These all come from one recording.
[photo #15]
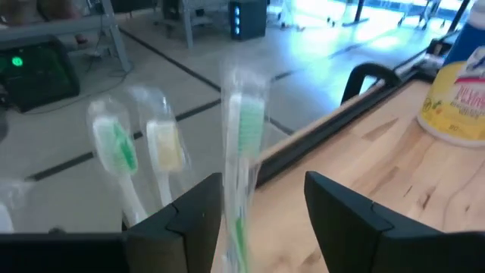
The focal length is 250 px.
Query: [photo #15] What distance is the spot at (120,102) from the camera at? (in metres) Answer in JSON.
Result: {"answer_m": 2.28}
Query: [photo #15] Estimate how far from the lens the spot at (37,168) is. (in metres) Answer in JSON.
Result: {"answer_m": 1.61}
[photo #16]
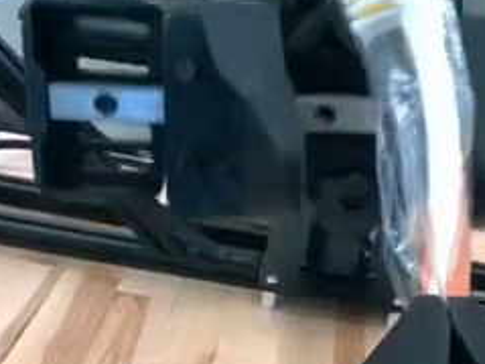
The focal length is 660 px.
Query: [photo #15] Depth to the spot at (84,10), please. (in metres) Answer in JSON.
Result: {"answer_m": 2.54}
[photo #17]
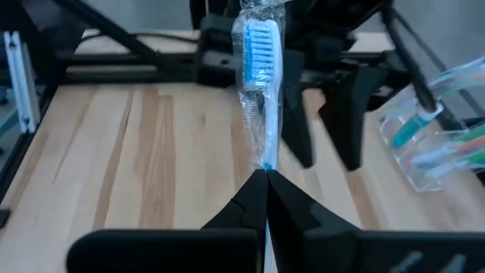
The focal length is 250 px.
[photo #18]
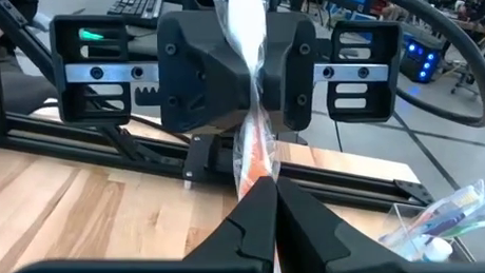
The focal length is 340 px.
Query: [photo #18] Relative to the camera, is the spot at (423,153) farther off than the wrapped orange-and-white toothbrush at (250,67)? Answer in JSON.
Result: {"answer": true}
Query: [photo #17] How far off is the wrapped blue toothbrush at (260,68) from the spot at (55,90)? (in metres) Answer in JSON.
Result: {"answer_m": 0.50}
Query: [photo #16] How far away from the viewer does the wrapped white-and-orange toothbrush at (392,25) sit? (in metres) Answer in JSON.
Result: {"answer_m": 0.12}
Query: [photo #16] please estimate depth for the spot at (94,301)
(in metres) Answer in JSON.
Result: {"answer_m": 0.54}
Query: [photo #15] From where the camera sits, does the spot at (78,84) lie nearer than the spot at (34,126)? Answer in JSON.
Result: {"answer": false}
